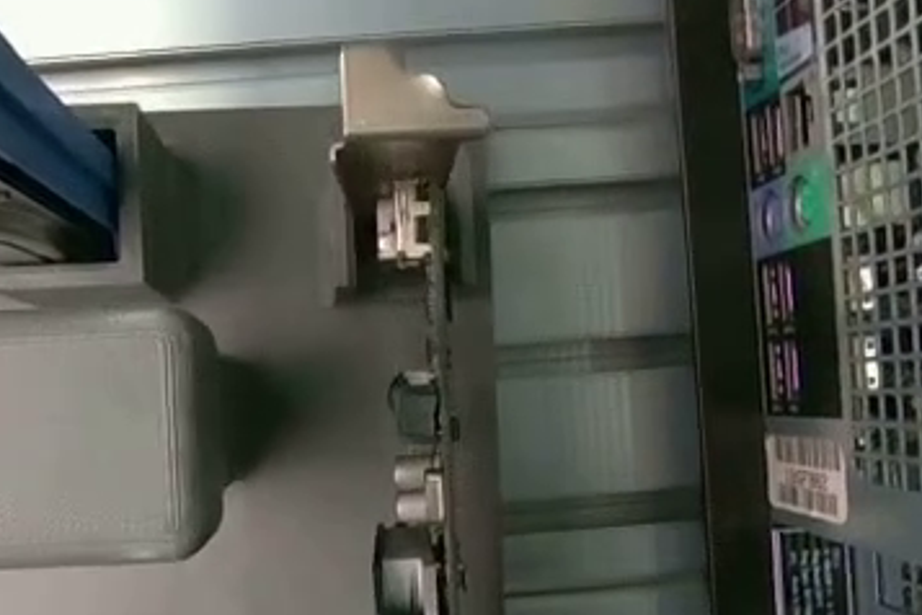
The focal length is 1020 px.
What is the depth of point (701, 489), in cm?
25.9
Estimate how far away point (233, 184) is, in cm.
25.2
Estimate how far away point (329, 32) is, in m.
0.256
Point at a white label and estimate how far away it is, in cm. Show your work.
Position in the image: (801, 466)
Opposite edges: (805, 437), (805, 515)
Size in pixels = 515 - 437 = 78 px
Real size ≈ 1.8 cm
Distance = focal length · real size / size in pixels = 1020 · 1.8 / 78 = 23.5 cm
